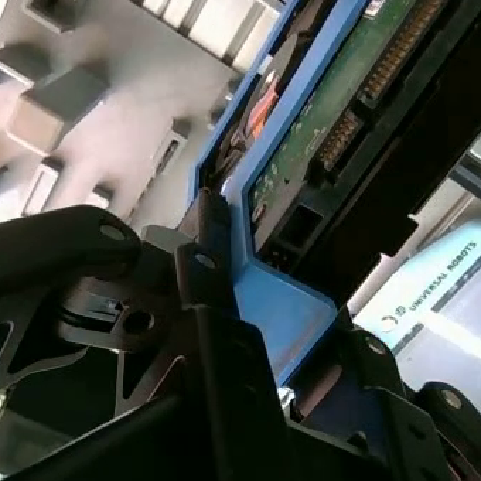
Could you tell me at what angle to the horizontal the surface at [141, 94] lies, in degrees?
3
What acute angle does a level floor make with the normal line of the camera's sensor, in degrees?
64
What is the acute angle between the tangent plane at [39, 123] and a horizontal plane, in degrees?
5
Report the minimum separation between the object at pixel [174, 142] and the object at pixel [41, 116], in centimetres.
5.4
